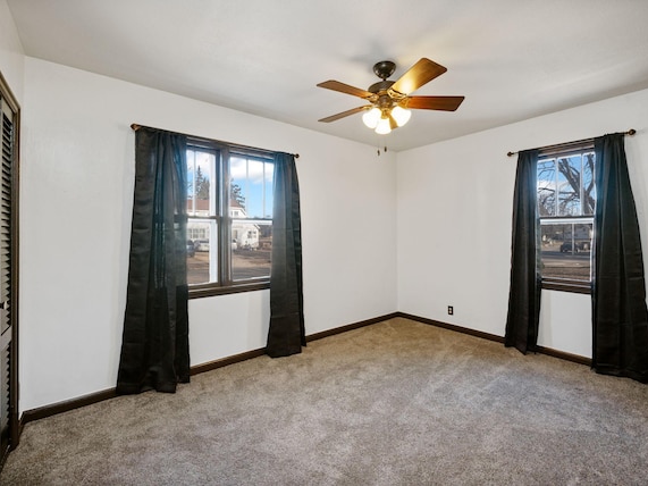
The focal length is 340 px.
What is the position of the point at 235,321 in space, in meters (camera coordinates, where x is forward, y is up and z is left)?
(3.48, -0.80, 0.89)

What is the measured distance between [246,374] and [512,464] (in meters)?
2.19

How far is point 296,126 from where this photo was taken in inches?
156

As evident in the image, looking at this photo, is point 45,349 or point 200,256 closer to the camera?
point 45,349

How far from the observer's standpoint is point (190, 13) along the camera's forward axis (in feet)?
6.40

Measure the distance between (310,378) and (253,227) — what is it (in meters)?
1.68

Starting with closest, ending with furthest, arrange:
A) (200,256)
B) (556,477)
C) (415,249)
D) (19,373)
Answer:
(556,477)
(19,373)
(200,256)
(415,249)

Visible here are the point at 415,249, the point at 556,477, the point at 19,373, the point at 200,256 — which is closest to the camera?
the point at 556,477

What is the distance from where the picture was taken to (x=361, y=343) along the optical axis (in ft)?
13.3

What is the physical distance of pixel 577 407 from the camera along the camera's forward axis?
257 centimetres

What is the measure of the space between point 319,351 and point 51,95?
3.23 m

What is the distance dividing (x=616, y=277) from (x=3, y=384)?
4617 millimetres

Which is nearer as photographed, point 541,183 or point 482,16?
point 482,16

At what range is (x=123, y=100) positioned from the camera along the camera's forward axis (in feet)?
9.17

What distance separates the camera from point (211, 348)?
3.30 meters

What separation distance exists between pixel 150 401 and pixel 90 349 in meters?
0.62

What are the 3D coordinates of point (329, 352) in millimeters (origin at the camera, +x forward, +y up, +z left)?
(3751, -1198, -62)

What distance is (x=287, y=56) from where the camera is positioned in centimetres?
241

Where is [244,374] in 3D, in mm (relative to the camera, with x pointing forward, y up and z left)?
(3207, -1223, 741)

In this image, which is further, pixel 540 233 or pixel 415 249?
pixel 415 249

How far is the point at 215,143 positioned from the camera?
3302mm

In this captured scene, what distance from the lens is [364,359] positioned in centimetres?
355

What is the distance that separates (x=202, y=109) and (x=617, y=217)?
3.91 metres
